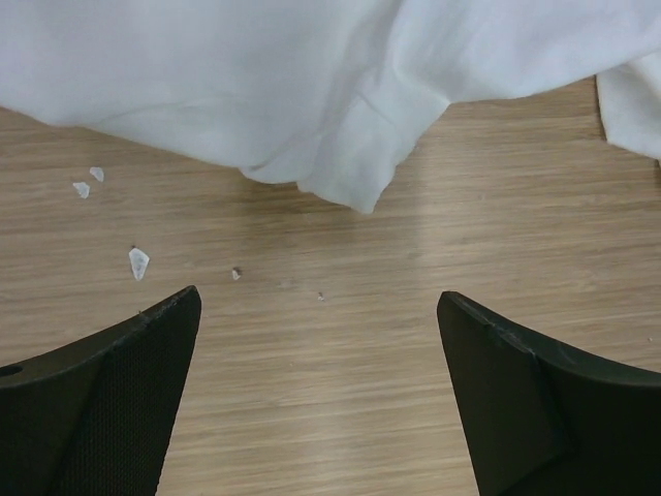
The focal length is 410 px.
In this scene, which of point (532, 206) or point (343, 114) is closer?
point (343, 114)

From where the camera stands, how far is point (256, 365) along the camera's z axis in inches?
8.74

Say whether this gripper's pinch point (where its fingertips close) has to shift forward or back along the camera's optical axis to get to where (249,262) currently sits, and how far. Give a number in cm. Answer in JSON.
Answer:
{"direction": "forward", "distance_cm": 5.3}

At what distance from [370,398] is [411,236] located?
0.101 metres

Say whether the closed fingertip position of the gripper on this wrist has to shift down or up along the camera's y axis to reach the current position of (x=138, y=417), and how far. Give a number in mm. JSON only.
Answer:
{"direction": "down", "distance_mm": 24}

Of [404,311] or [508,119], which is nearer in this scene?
[508,119]

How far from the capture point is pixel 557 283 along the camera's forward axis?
22.6 cm

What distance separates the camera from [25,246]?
187 mm

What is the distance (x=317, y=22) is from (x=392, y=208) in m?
0.089

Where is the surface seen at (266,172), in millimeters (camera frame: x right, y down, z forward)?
(-30, -36, 187)

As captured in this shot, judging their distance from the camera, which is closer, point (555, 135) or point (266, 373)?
point (555, 135)

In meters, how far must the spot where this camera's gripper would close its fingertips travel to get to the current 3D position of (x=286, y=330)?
0.075

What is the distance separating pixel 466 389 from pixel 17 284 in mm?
206

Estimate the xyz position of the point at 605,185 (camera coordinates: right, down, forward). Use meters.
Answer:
(0.143, -0.034, 0.210)

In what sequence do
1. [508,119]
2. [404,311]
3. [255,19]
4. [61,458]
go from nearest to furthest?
[61,458], [255,19], [508,119], [404,311]

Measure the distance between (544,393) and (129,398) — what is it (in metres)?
0.092

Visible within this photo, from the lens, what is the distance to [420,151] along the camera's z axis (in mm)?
193

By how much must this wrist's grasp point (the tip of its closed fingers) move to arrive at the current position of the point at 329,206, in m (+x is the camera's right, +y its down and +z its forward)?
(0.003, -0.040, 0.048)

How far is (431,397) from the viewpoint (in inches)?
9.57

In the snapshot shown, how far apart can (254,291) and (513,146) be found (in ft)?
0.484

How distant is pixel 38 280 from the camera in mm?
193

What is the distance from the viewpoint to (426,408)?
0.805 ft

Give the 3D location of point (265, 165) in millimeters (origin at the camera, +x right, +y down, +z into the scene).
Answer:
(-30, -39, 187)

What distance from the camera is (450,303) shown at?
0.449 ft

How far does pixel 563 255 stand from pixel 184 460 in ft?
0.811

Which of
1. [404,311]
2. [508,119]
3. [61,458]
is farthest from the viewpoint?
[404,311]

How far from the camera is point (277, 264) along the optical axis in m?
0.204
